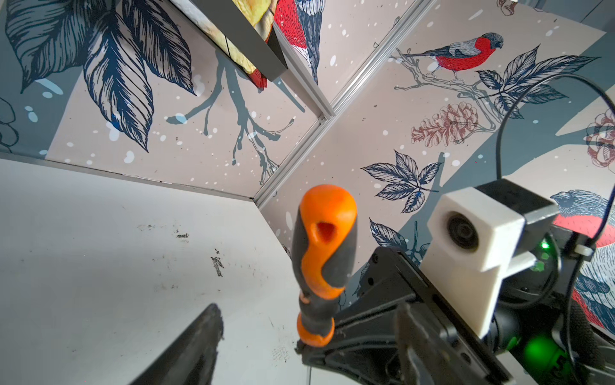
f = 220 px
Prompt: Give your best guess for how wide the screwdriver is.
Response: My estimate is 0.9 inches.

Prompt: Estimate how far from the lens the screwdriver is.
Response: The depth is 2.9 inches.

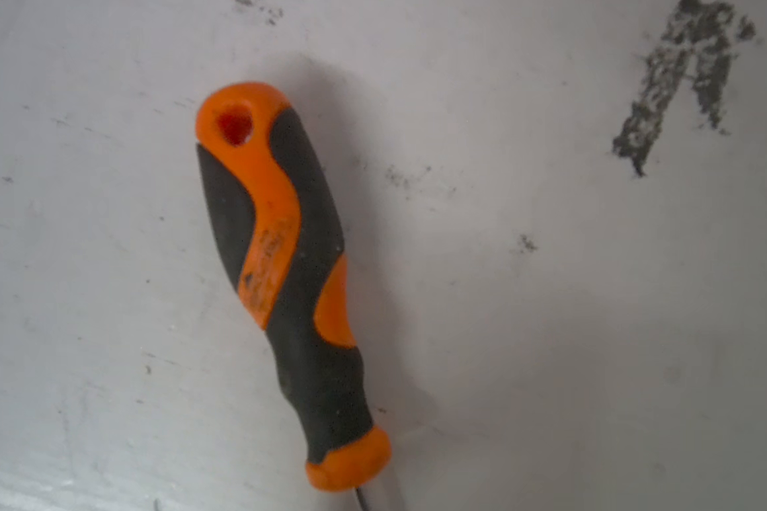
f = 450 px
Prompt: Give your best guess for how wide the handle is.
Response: My estimate is 0.8 inches.

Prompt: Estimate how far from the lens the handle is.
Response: The depth is 3.3 inches.

